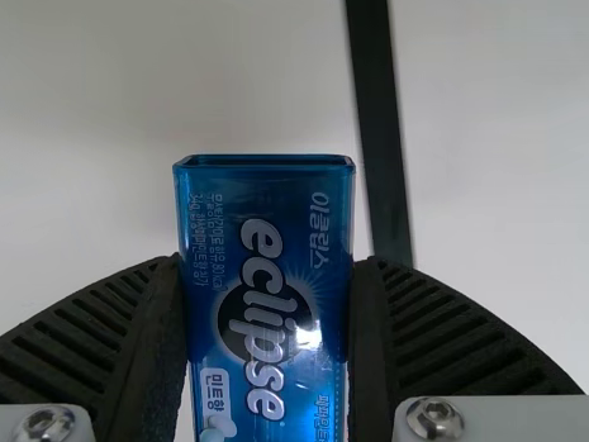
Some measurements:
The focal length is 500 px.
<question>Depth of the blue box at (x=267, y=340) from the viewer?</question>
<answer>around 4.3 inches</answer>
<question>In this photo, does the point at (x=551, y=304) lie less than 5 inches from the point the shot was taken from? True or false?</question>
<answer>false</answer>
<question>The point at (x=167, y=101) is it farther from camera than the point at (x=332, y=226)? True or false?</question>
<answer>true</answer>
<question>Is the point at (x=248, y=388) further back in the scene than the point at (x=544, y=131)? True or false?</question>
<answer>false</answer>
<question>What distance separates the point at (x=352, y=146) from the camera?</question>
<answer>around 8.2 inches</answer>
